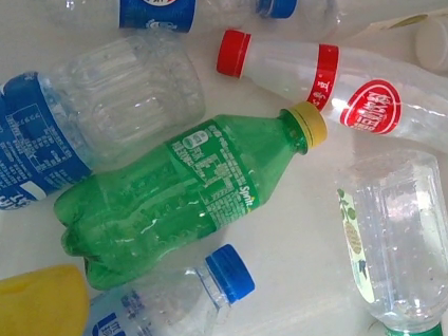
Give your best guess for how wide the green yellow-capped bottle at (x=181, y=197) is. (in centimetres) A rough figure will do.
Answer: 6
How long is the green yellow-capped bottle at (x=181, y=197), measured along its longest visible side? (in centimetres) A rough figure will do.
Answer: 16
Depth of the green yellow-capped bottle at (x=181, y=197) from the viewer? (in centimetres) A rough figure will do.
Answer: 22
